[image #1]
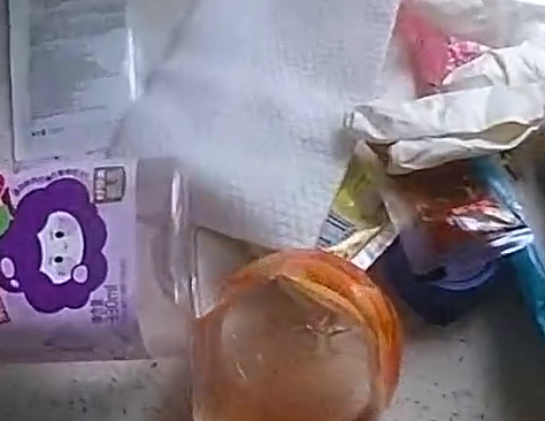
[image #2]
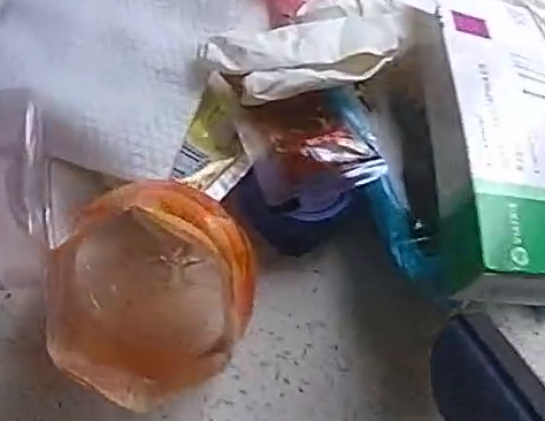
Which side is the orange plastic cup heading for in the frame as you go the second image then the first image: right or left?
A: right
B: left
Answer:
A
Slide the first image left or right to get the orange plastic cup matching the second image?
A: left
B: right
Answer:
A
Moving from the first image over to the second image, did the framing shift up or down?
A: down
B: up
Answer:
A
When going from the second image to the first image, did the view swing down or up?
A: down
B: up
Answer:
B
